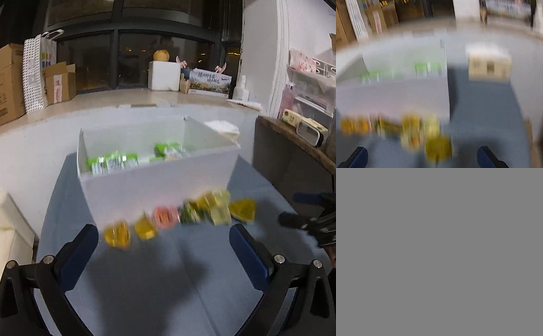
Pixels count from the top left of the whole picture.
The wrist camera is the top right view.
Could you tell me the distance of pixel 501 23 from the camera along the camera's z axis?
60.0cm

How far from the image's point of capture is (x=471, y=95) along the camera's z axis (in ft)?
1.10

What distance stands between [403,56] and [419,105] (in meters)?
0.22

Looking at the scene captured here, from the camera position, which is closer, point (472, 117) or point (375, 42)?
point (472, 117)

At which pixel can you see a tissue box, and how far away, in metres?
(488, 65), 0.369 metres

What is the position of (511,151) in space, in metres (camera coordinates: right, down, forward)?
(0.140, 0.116, 0.194)

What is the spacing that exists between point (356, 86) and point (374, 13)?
769mm

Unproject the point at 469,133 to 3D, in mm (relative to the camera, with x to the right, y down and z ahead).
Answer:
(62, 93, 240)

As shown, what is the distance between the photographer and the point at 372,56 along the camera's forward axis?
0.40 m

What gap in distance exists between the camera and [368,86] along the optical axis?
0.22 metres

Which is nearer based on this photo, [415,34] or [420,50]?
[420,50]

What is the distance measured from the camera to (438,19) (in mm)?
817

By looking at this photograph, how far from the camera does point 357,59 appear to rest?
0.38 meters

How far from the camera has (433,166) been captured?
188 mm

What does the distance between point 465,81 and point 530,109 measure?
0.50m

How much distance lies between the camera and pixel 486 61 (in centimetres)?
36.3

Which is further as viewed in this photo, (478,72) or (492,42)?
(492,42)

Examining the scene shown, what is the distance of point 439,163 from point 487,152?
5.35 inches
